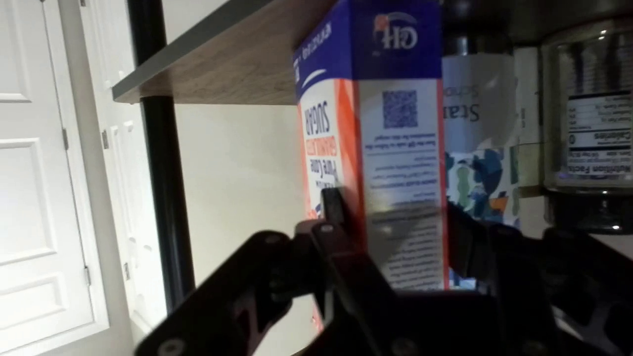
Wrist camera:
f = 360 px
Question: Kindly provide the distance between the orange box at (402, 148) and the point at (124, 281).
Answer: 2385 millimetres.

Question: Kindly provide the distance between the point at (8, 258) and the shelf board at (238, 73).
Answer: 2223 millimetres.

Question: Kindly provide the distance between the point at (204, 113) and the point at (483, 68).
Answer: 1008 millimetres.

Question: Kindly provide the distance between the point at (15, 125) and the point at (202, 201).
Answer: 1359 millimetres.

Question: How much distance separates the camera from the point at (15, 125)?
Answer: 1835 millimetres.

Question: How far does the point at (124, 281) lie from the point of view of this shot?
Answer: 2123 millimetres.

